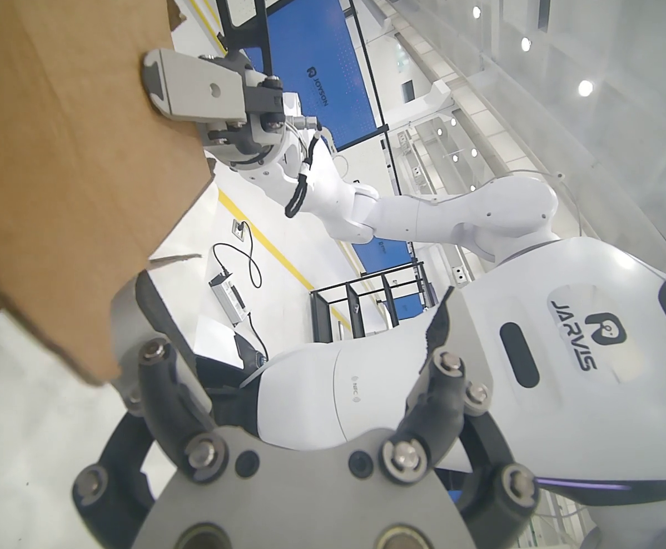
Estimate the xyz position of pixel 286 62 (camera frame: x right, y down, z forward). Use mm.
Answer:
(-418, -1945, 2354)

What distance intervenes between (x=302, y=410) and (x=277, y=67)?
2.931 metres

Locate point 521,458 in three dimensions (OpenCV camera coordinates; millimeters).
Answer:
(196, 190, 274)

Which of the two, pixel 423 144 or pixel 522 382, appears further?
pixel 423 144

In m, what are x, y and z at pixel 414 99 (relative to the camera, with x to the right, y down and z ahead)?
(1.619, -3.468, 5.339)

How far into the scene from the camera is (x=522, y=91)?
161.57 inches

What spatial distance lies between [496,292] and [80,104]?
39.5cm

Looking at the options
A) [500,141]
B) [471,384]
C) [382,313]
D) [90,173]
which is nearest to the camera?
[90,173]

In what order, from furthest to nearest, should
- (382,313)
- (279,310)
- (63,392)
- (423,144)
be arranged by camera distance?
(423,144) > (382,313) > (279,310) > (63,392)

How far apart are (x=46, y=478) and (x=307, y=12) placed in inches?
119.05

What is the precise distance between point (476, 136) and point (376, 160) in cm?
257.5

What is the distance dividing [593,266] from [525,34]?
17.668 ft

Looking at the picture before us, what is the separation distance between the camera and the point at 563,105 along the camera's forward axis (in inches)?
145.39

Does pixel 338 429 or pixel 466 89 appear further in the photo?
pixel 466 89

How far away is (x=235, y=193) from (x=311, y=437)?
1780 millimetres

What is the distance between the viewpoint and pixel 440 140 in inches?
211.51

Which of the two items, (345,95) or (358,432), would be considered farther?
(345,95)

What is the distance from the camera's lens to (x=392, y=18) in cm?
514.8

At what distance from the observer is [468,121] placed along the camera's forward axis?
4.895 meters

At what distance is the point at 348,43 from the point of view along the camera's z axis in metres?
2.294

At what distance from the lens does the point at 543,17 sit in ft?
10.974

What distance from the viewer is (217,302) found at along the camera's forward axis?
1.369 m

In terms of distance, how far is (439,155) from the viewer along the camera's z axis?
535.9cm
